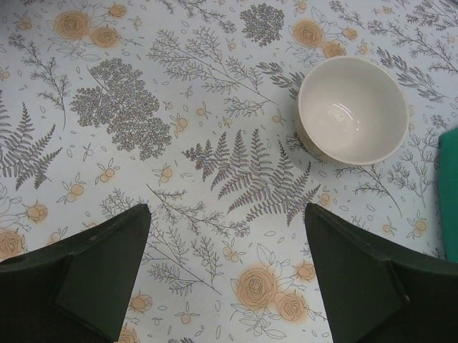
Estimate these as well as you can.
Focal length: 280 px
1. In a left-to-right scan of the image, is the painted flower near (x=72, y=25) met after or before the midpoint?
before
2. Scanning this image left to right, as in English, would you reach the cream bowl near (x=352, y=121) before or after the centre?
after
